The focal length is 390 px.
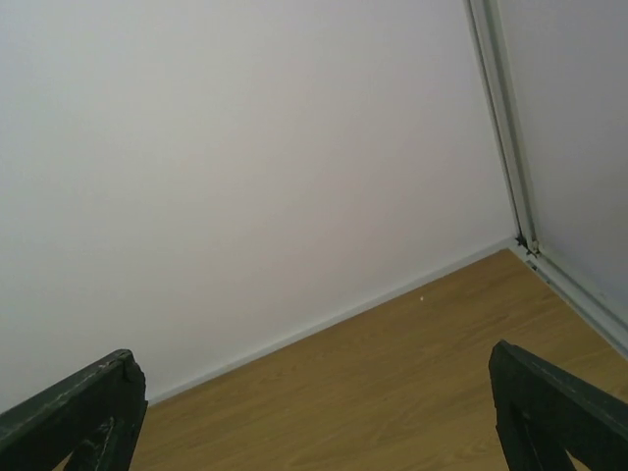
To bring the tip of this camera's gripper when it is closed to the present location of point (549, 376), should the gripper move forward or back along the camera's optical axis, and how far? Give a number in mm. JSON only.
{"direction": "back", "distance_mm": 22}

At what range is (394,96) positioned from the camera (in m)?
0.550

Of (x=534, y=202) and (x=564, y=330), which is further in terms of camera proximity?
(x=534, y=202)

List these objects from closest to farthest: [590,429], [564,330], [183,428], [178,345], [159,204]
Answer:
[590,429] < [564,330] < [159,204] < [183,428] < [178,345]

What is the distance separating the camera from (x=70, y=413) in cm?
6.8

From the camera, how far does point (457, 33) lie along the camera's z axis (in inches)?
20.43

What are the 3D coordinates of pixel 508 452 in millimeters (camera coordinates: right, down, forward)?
(44, 49, 87)

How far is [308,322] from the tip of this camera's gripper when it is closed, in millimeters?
658

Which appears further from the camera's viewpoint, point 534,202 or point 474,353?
point 534,202

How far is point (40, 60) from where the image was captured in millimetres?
470

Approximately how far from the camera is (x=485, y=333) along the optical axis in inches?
22.17

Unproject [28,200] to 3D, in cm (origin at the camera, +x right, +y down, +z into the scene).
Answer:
(-41.6, -5.3, 55.1)

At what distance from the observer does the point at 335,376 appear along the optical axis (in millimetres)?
622

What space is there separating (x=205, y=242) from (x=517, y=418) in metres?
0.588

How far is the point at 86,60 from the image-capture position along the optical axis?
0.477 metres

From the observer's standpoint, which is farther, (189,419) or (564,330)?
(189,419)

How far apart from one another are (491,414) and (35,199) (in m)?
0.689

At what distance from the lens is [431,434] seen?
486mm

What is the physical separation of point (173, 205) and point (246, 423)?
372 mm

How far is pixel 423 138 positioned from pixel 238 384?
1.753ft

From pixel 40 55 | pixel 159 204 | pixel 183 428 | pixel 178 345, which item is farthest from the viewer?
pixel 178 345

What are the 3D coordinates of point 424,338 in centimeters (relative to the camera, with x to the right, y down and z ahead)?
(17.2, 15.9, 60.5)

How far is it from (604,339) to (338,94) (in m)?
0.474

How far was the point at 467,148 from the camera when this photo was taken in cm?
60.7

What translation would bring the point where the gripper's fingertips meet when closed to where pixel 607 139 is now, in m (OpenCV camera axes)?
(0.307, -0.135, 0.304)

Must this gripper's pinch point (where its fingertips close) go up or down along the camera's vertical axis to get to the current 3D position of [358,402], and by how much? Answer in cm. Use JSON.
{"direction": "down", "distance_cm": 21.2}

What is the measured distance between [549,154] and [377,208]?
10.09 inches
